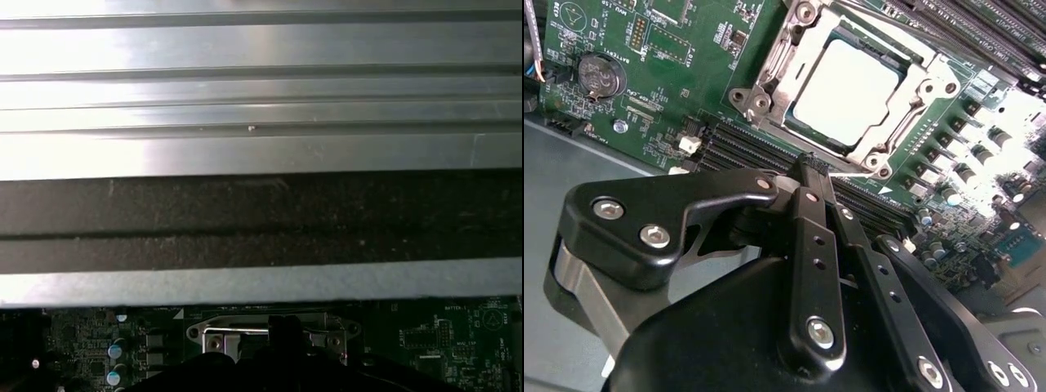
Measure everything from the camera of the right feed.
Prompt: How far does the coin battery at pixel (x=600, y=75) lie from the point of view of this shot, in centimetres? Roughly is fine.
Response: In this image, the depth of the coin battery at pixel (x=600, y=75) is roughly 16 centimeters.

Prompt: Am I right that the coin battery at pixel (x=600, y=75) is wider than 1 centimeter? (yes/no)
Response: Yes

